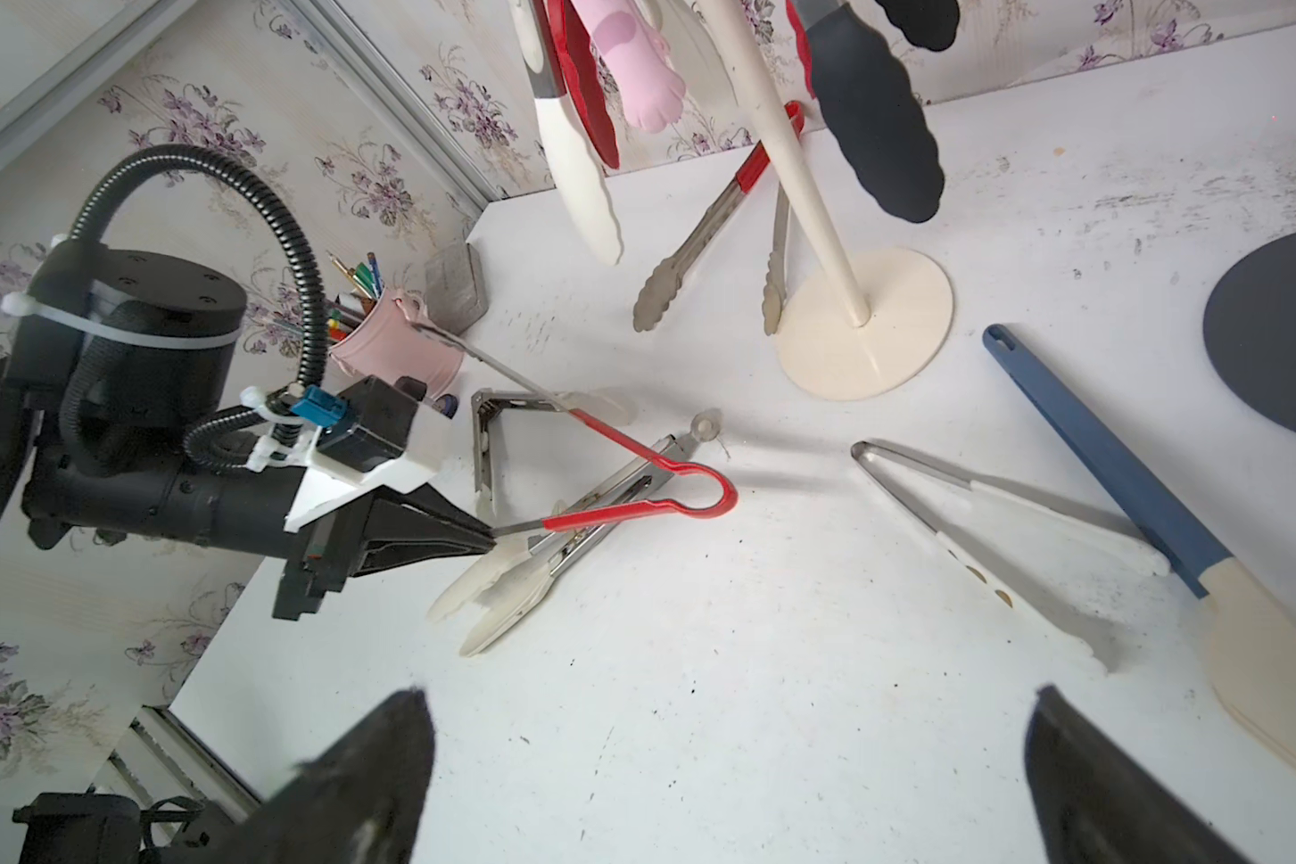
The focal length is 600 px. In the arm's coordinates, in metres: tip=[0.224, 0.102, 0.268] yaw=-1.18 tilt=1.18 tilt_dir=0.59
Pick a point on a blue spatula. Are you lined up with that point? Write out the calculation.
Blue spatula: pixel (1123, 473)
Spot straight below the gripper: (970, 843)
Offset right in the image ≈ 0.114 m
Offset up in the image ≈ 0.140 m
Image right, in the arm's axes = (cos(yaw), sin(yaw)) = (cos(-1.18), sin(-1.18)) = (0.381, -0.925)
Image up, in the arm's axes = (-sin(yaw), cos(yaw)) = (0.925, 0.381)
Move = offset right * image right + offset up * image up = 0.114 * (0.381, -0.925) + 0.140 * (0.925, 0.381) = (0.173, -0.052) m
New position = tip + move = (0.224, 0.102) + (0.173, -0.052) = (0.397, 0.050) m
Distance to move = sqrt(0.173^2 + (-0.052)^2) = 0.181 m
Lined up (within 0.02 m)? 0.181 >= 0.02, so no
